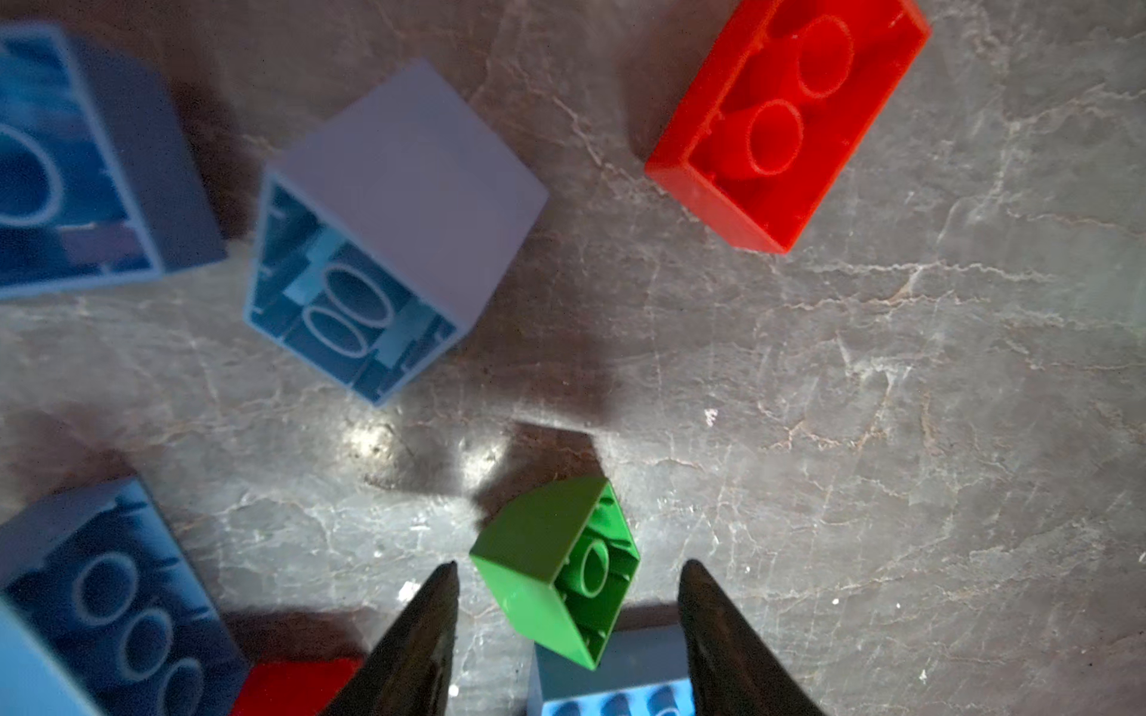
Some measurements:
The small green plastic brick less wide than 2.7 inches?
[A] No
[B] Yes
[B]
Along the viewing direction, how far away is the small green plastic brick?
[A] 2.4 inches
[B] 5.8 inches
[C] 8.9 inches
[D] 3.7 inches
[D]
Where along the depth axis is the small red lego at 801,73, counting from the camera?
[A] 3.3 inches
[B] 5.7 inches
[C] 1.9 inches
[A]
